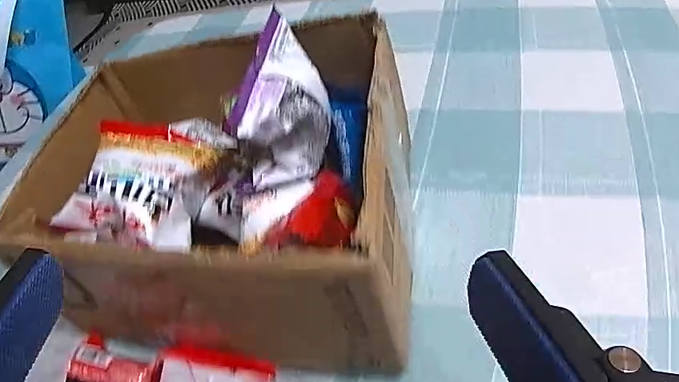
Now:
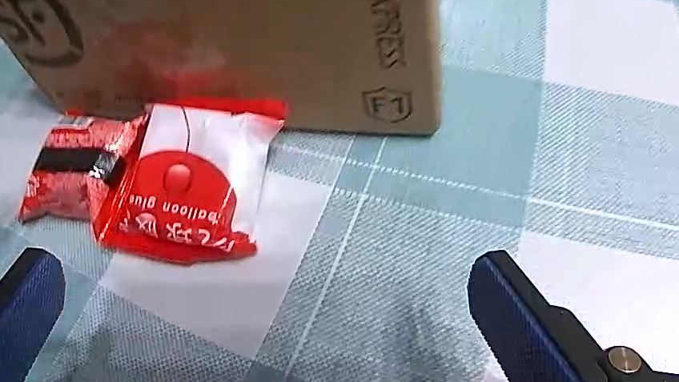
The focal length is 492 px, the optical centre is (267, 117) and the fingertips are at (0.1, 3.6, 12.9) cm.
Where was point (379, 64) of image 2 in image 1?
[351, 340]
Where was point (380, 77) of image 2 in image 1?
[353, 344]
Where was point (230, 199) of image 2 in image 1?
out of view
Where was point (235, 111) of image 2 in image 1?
[233, 366]
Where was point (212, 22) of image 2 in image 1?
[210, 307]
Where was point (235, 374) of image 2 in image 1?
out of view
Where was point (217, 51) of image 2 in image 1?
[214, 325]
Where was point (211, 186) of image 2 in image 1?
out of view
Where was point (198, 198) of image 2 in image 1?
out of view
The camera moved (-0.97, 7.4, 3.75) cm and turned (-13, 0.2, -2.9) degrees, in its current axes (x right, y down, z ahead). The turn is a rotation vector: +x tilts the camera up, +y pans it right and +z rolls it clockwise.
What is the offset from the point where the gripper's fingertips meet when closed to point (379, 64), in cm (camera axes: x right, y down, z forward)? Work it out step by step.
In image 1: (351, 340)
Lens distortion: too large to triangulate
Depth ≈ 18.1 cm
Right of the camera = (x − centre x) × depth / focal length = (379 − 267) × 18.1 / 492 = 4.1 cm
Down from the camera = (y − centre y) × depth / focal length = (64 − 117) × 18.1 / 492 = -1.9 cm
From the fingertips = (right, down, depth) − fingertips = (4.1, -1.9, 18.1) − (0.1, 3.6, 12.9) = (4.0, -5.5, 5.2) cm
Between the fingers? no
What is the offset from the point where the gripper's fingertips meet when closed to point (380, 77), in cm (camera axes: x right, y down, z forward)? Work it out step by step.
In image 1: (353, 344)
Lens distortion: too large to triangulate
Depth ≈ 18.6 cm
Right of the camera = (x − centre x) × depth / focal length = (380 − 267) × 18.6 / 492 = 4.3 cm
Down from the camera = (y − centre y) × depth / focal length = (77 − 117) × 18.6 / 492 = -1.5 cm
From the fingertips = (right, down, depth) − fingertips = (4.3, -1.5, 18.6) − (0.1, 3.6, 12.9) = (4.2, -5.1, 5.7) cm
Between the fingers? no
